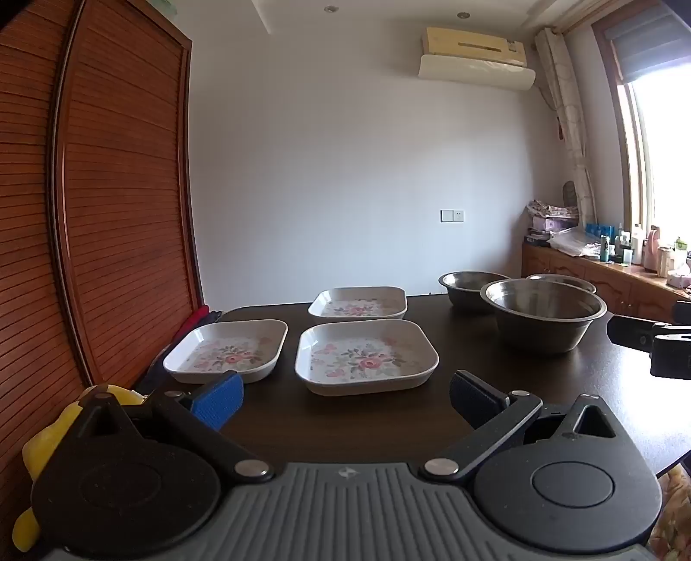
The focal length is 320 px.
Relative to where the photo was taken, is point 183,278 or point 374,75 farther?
point 374,75

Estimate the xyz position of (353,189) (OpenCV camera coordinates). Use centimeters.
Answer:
(3.4, -74.8, 206.4)

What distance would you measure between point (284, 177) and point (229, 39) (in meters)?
1.289

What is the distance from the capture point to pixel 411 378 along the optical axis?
0.283 m

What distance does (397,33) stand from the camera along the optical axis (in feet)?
5.579

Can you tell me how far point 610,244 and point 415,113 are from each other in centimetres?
152.5

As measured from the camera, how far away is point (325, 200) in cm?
208.8

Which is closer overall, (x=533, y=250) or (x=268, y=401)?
(x=268, y=401)

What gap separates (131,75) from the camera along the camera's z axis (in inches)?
26.68

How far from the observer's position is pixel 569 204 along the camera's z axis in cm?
191.2

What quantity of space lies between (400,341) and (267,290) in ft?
6.540

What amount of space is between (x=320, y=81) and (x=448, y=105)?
0.905 meters

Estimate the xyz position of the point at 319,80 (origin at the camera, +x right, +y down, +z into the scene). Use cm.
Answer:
(-19.8, -152.6, 183.5)

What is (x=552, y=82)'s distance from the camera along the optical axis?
1.517 metres

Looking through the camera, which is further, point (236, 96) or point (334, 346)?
point (236, 96)

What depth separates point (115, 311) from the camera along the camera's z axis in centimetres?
76.0

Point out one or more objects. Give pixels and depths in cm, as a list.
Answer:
- slatted wooden wardrobe (108, 194): 70.3 cm
- dark tabletop (281, 432): 23.8 cm

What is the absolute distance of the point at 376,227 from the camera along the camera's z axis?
7.008ft
